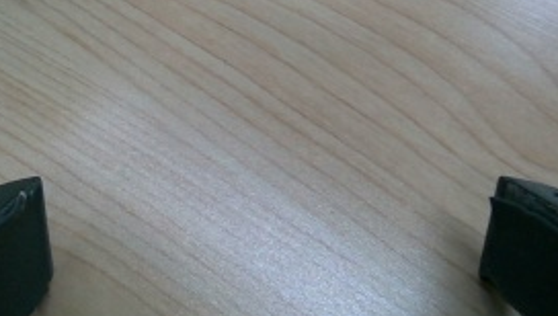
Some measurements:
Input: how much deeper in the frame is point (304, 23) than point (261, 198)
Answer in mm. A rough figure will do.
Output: 27
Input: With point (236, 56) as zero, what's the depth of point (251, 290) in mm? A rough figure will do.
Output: -29
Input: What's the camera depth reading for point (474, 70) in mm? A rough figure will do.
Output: 129
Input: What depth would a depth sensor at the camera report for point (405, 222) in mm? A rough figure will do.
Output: 106
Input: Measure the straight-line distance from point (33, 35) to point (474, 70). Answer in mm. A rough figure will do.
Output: 125
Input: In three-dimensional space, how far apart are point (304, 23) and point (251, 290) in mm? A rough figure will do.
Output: 78
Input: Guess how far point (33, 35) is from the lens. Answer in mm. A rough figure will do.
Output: 122
